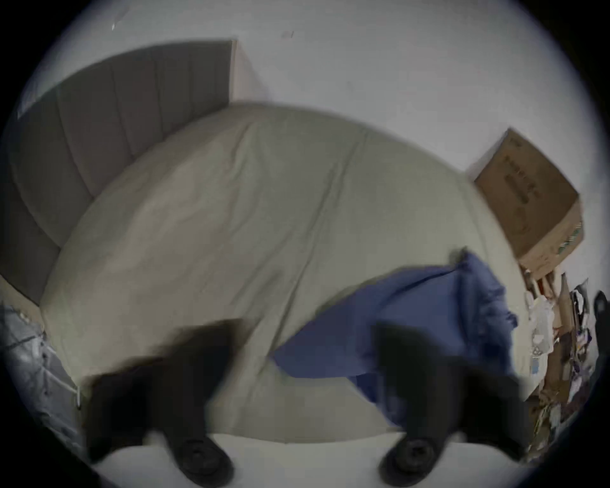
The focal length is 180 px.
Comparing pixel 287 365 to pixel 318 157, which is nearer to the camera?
pixel 287 365

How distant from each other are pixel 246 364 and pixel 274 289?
80 mm

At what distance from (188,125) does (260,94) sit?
323mm

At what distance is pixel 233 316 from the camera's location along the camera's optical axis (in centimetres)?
15.5

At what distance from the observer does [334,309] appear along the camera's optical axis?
17.3 cm

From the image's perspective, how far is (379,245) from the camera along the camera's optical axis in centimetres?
22.8

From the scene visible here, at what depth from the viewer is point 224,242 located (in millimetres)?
192

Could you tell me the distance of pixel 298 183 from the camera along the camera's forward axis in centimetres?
25.9

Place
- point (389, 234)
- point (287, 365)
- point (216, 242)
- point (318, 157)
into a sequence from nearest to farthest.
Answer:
point (287, 365)
point (216, 242)
point (389, 234)
point (318, 157)

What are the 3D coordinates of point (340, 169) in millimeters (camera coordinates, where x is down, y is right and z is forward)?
(-134, 63, 299)

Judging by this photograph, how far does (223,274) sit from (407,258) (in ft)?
0.77

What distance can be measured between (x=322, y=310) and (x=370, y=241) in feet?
0.37

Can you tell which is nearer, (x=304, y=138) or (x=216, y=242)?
(x=216, y=242)

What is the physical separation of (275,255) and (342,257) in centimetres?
7.7

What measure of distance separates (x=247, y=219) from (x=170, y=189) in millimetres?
144

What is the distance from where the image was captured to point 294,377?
13.8 centimetres

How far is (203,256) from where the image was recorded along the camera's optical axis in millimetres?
179

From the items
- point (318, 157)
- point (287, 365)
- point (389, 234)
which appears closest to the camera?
point (287, 365)

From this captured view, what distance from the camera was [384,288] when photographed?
18.4 cm

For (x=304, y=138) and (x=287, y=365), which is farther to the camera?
(x=304, y=138)

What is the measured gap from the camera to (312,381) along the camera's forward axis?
0.14m

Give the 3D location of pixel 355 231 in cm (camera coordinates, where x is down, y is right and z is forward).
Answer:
(-1.8, 6.7, 23.3)

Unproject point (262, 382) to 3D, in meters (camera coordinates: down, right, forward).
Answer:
(0.126, -0.039, 0.131)
